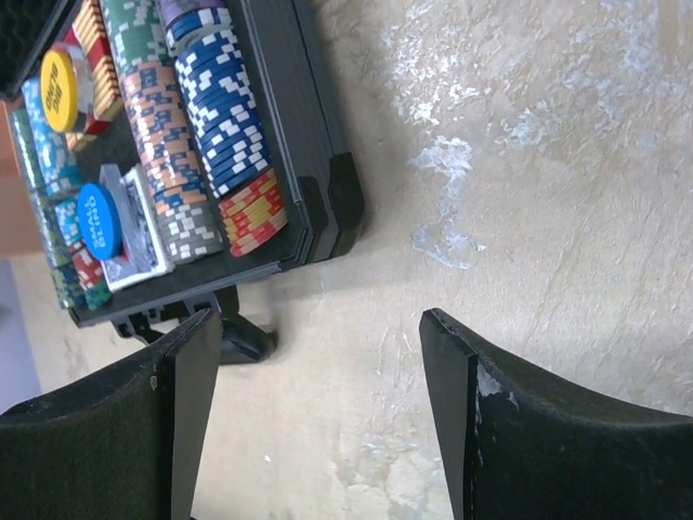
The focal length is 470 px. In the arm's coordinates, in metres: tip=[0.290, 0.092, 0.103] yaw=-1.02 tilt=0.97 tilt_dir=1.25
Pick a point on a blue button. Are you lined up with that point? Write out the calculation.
Blue button: at (97, 216)
Going straight down, the gripper lands at: (460, 269)
Offset right in the image ≈ -0.205 m
Offset up in the image ≈ 0.017 m
Image right, in the arm's axes = (cos(yaw), sin(yaw)) = (cos(-1.02), sin(-1.02)) = (0.523, -0.852)
Image up, in the arm's axes = (-sin(yaw), cos(yaw)) = (0.852, 0.523)
Move = offset right × image right + offset up × image up = -0.205 × (0.523, -0.852) + 0.017 × (0.852, 0.523) = (-0.093, 0.184) m
New position = tip + move = (0.290, 0.092) + (-0.093, 0.184) = (0.197, 0.276) m
Distance to move = √((-0.093)² + 0.184²) = 0.206 m
Lined up (within 0.02 m)? 0.206 ≥ 0.02, so no
